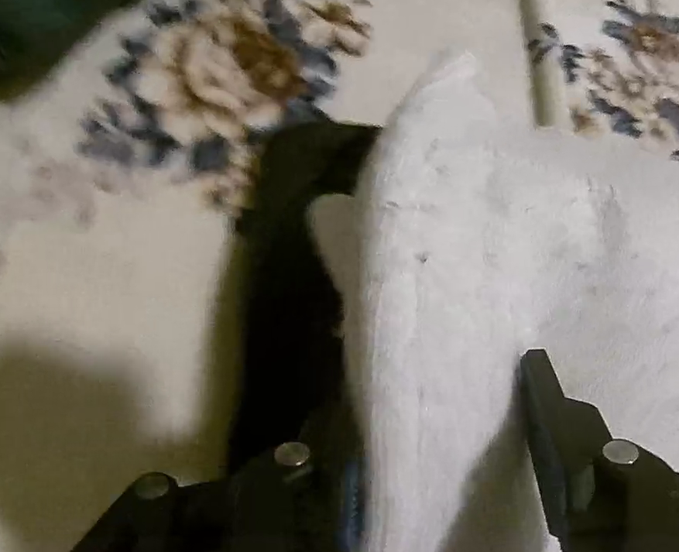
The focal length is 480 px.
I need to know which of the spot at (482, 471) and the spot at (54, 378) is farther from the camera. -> spot at (54, 378)
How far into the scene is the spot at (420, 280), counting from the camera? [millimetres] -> 113
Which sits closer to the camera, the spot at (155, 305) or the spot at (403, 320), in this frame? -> spot at (403, 320)
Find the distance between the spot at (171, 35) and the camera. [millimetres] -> 299
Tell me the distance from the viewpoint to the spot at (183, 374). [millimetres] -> 219
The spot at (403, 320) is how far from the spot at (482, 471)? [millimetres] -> 40
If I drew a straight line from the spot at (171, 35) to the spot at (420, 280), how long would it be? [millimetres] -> 294
